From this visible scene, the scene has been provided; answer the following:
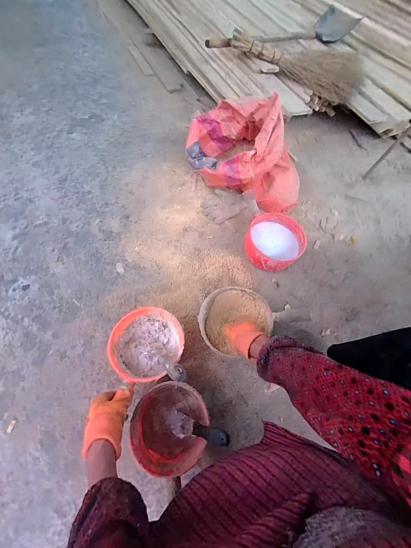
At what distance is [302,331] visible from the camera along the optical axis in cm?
70.6

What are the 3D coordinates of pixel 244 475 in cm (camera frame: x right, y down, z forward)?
(7.0, 35.7, 38.2)

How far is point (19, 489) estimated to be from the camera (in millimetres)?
511

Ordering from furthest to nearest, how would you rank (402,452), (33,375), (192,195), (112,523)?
(192,195) > (33,375) > (112,523) > (402,452)

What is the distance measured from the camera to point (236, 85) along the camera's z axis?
43.22 inches

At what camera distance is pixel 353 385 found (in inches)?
11.13

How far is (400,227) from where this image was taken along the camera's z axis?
0.949 meters

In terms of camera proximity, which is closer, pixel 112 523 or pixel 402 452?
pixel 402 452

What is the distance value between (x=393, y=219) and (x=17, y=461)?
1.544 meters

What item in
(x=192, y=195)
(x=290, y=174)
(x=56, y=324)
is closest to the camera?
(x=56, y=324)

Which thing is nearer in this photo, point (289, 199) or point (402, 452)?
point (402, 452)

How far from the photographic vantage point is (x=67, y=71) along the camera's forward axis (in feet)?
4.811

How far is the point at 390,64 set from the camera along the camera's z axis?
179.3 cm

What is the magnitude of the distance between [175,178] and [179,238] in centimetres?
34.8

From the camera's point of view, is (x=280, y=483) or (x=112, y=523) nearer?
(x=112, y=523)

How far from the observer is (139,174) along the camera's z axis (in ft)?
3.377

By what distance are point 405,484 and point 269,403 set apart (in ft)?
1.499

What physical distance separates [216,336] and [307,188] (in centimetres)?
86.6

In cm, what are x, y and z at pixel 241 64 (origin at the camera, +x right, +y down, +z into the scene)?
(18.8, -110.3, 113.6)

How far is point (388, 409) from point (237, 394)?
45.2 centimetres

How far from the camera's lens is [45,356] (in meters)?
0.638

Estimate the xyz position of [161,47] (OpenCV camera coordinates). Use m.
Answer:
(-0.314, -1.614, 1.537)

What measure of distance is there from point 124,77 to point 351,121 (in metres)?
1.575
